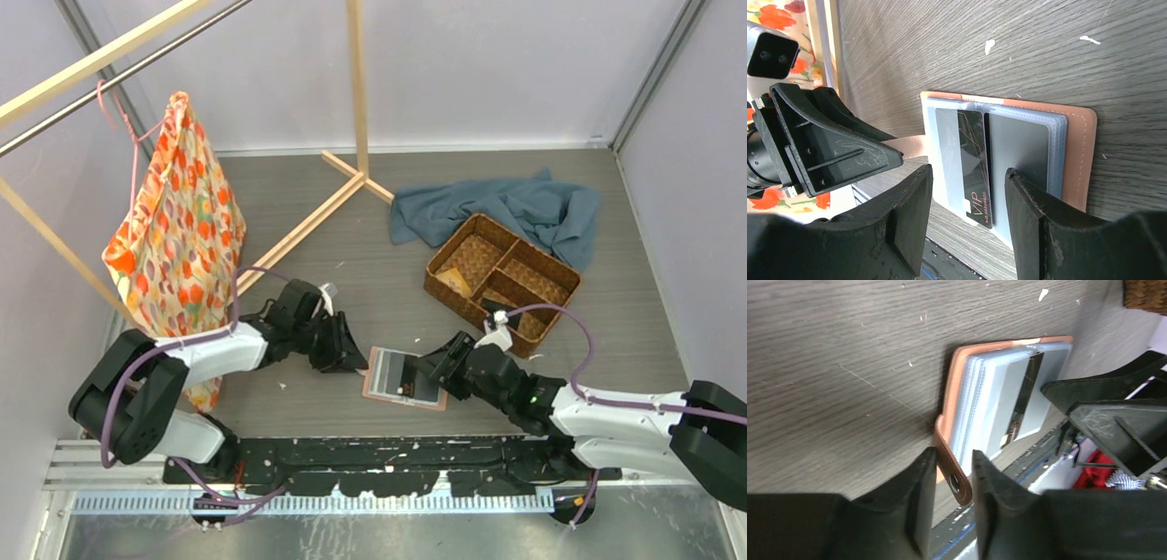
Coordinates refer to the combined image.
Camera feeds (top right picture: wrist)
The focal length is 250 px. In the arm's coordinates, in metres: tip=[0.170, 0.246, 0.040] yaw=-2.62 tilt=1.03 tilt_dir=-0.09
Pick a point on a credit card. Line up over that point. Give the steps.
Credit card: pixel (975, 166)
Going straight down, the gripper lands at: (992, 165)
Gap right in the image ≈ -0.015 m
Gap up in the image ≈ -0.006 m
Image right, in the arm's axes = (cos(yaw), sin(yaw)) = (cos(-2.62), sin(-2.62)) = (-0.867, -0.498)
Image up, in the arm's axes = (-sin(yaw), cos(yaw)) = (0.498, -0.867)
Move = gap right · image right + gap up · image up = -0.015 · (-0.867, -0.498) + (-0.006) · (0.498, -0.867) = (0.010, 0.013) m
New position = tip + move = (0.170, 0.246) + (0.010, 0.013) = (0.180, 0.259) m
Distance to move = √(0.010² + 0.013²) = 0.016 m
Lined up before the move (within 0.02 m)? 0.016 < 0.02, so yes
